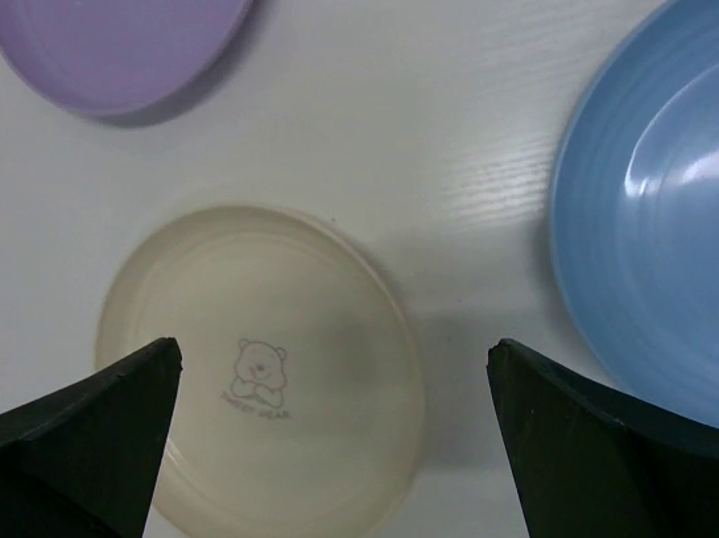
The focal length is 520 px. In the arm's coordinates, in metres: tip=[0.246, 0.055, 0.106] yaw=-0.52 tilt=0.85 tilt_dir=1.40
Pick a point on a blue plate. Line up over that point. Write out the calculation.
Blue plate: pixel (653, 205)
Spot straight below the gripper: (421, 301)
Offset right in the image ≈ 0.100 m
Offset up in the image ≈ 0.046 m
Image right, in the arm's axes = (cos(yaw), sin(yaw)) = (cos(-0.52), sin(-0.52)) = (0.868, -0.497)
Image up, in the arm's axes = (-sin(yaw), cos(yaw)) = (0.497, 0.868)
Move = offset right × image right + offset up × image up = 0.100 × (0.868, -0.497) + 0.046 × (0.497, 0.868) = (0.110, -0.010) m
Target = tip + move = (0.246, 0.055) + (0.110, -0.010) = (0.356, 0.045) m
Length of the move = √(0.110² + (-0.010)²) = 0.110 m
Lined up before the move (within 0.02 m)? 0.110 ≥ 0.02, so no
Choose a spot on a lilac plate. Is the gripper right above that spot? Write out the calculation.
Lilac plate: pixel (104, 30)
Spot straight below the gripper: (421, 301)
Offset right in the image ≈ -0.189 m
Offset up in the image ≈ 0.158 m
Image right, in the arm's axes = (cos(yaw), sin(yaw)) = (cos(-0.52), sin(-0.52)) = (0.868, -0.497)
Image up, in the arm's axes = (-sin(yaw), cos(yaw)) = (0.497, 0.868)
Move = offset right × image right + offset up × image up = -0.189 × (0.868, -0.497) + 0.158 × (0.497, 0.868) = (-0.086, 0.231) m
Target = tip + move = (0.246, 0.055) + (-0.086, 0.231) = (0.160, 0.286) m
Length of the move = √((-0.086)² + 0.231²) = 0.246 m
Lined up (within 0.02 m)? 0.246 ≥ 0.02, so no
